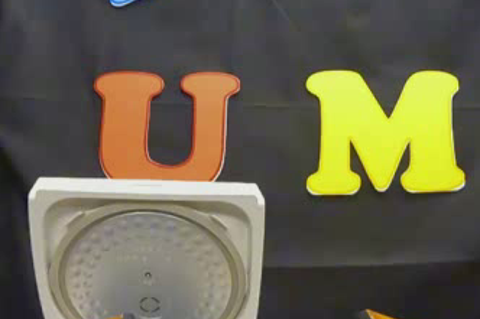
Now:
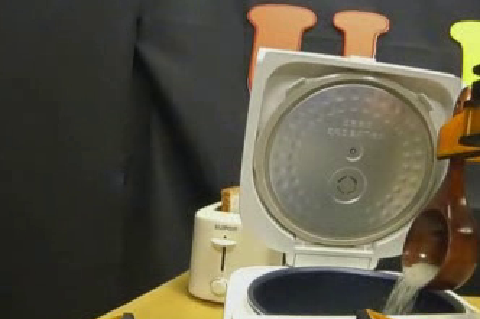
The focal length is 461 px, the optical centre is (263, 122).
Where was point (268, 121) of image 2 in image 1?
[55, 252]
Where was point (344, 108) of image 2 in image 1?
[128, 234]
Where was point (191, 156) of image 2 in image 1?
hidden
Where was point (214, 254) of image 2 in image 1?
out of view
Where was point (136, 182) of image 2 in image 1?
[7, 261]
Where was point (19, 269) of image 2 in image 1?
out of view
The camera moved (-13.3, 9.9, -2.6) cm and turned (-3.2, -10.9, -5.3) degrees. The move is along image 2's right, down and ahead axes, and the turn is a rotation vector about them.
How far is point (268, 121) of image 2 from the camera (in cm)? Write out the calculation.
In image 1: (55, 252)
Lens distortion: too large to triangulate
Estimated depth ≈ 44.6 cm
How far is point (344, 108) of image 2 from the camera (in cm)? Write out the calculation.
In image 1: (128, 234)
Lens distortion: too large to triangulate
Estimated depth ≈ 44.2 cm
